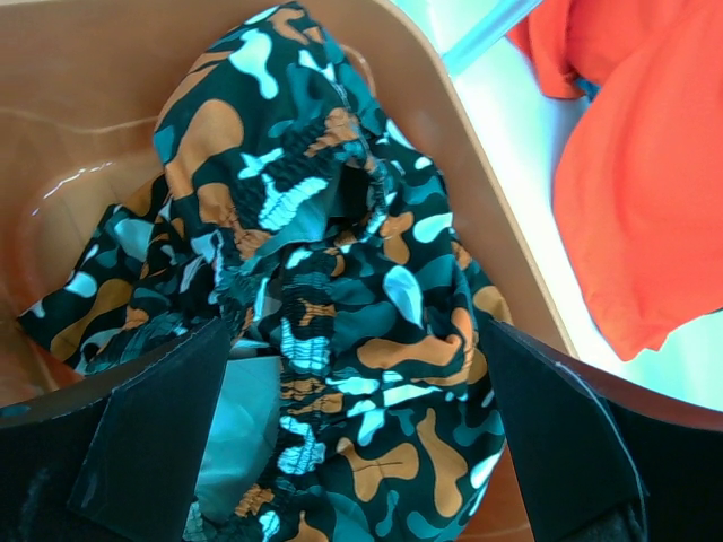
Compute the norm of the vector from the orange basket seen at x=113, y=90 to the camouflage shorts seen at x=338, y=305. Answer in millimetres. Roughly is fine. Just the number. 172
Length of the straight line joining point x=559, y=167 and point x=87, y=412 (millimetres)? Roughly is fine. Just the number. 541
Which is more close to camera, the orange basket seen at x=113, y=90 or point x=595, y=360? orange basket seen at x=113, y=90
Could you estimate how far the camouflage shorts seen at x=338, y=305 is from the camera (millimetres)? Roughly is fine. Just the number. 250
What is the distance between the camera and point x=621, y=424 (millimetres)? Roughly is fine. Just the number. 73
